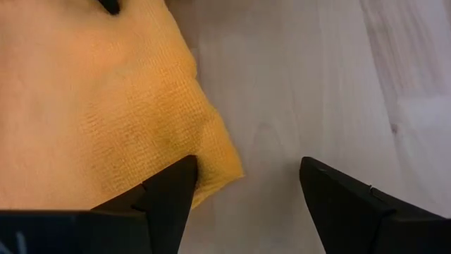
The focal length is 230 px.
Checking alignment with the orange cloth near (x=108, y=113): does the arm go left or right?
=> left
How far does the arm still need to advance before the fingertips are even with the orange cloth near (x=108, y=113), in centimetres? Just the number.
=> 0.9
